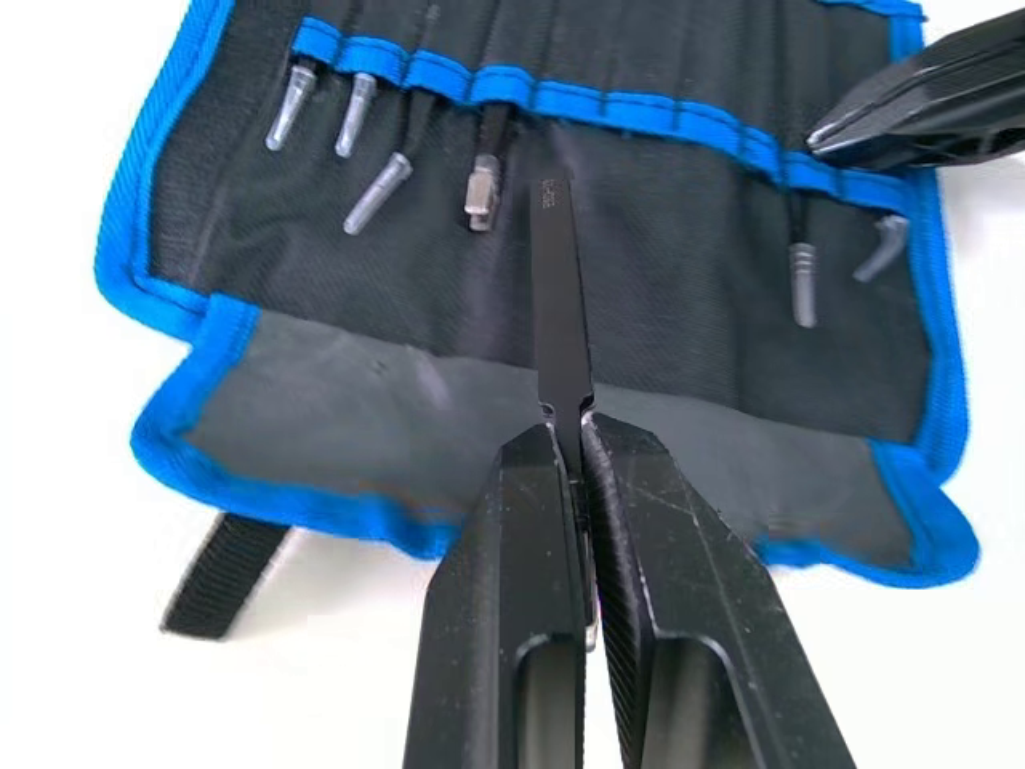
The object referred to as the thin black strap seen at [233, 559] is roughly 2.4 cm long.
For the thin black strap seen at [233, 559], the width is 1.2 cm.
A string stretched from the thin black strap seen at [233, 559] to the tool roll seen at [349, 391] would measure 3.9 cm.
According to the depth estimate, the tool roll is 13.1 cm from the camera.
